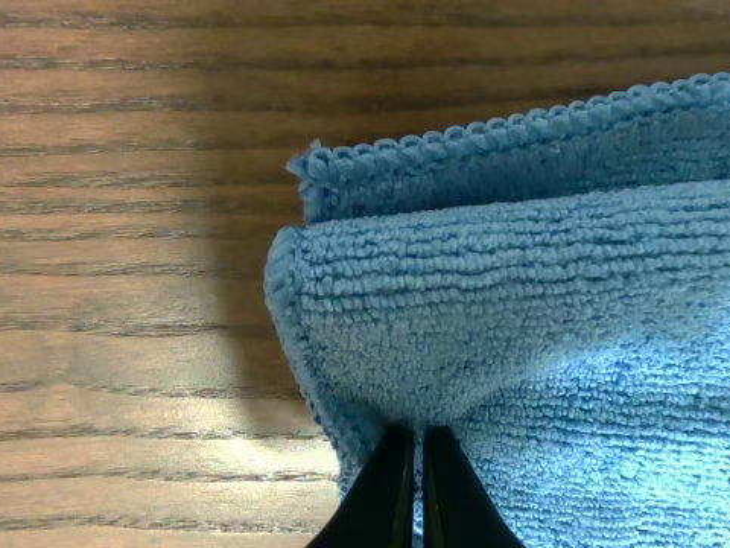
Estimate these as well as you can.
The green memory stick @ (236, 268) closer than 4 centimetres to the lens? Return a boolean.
no green memory stick visible
Judging from the image, how far is the spot at (583, 285) from the table @ (93, 229)? A rough figure will do. Say it as you would aloud.
eight centimetres
